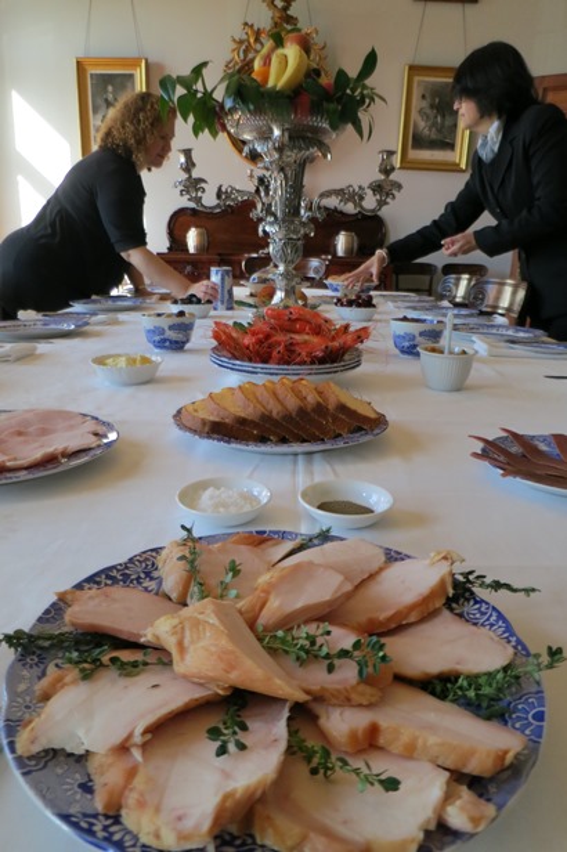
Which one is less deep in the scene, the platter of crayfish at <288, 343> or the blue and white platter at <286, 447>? the blue and white platter
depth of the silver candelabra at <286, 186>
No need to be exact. about 84 inches
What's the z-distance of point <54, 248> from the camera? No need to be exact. about 94 inches
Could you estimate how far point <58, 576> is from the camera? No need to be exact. about 32 inches
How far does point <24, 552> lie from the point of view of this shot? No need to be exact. about 33 inches
